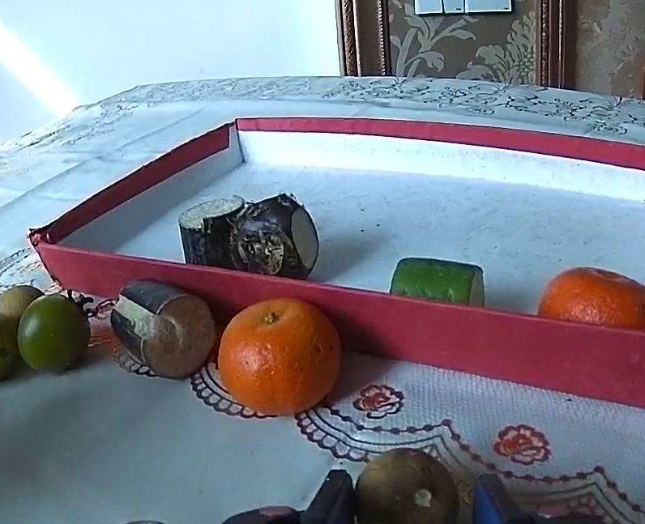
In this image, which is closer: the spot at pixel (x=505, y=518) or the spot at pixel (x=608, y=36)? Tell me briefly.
The spot at pixel (x=505, y=518) is closest.
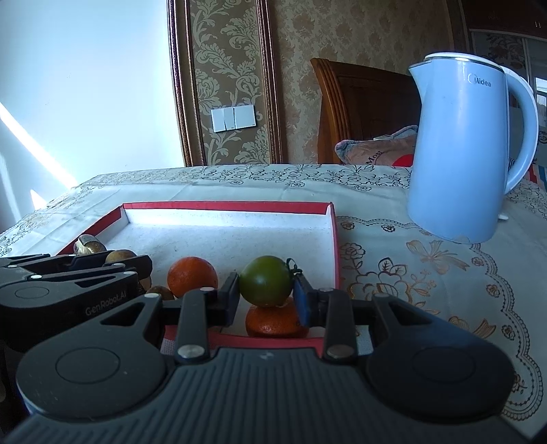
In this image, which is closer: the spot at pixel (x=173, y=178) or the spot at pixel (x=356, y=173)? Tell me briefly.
The spot at pixel (x=356, y=173) is closest.
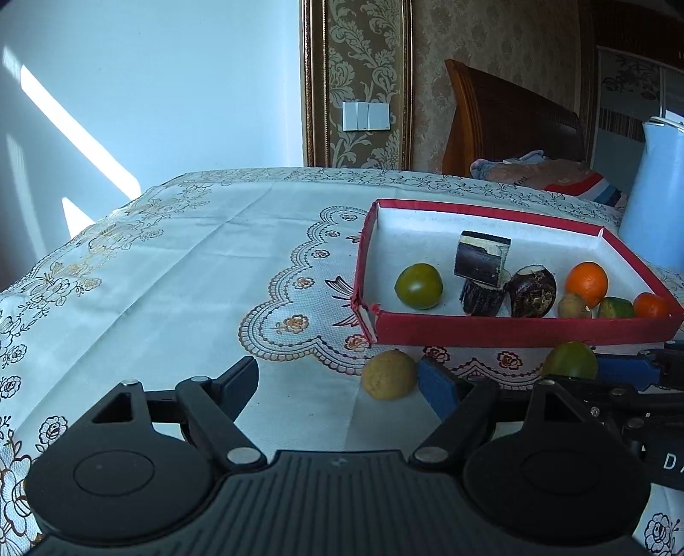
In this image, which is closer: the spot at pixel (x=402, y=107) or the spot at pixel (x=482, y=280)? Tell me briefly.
The spot at pixel (x=482, y=280) is closest.
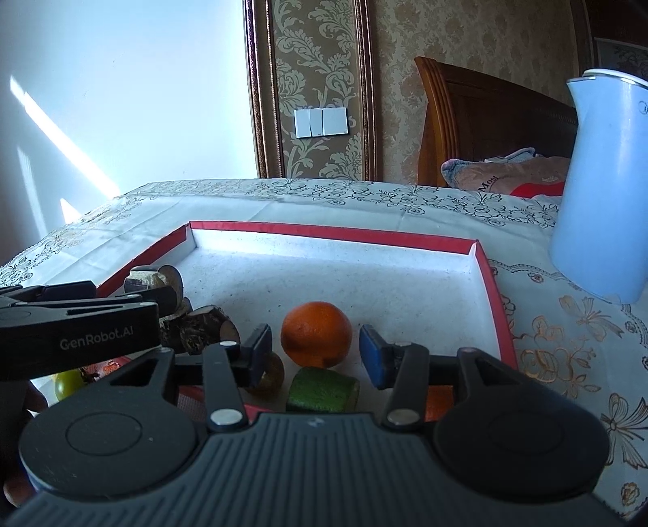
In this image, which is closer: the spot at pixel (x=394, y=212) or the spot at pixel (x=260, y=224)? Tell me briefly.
The spot at pixel (x=260, y=224) is closest.
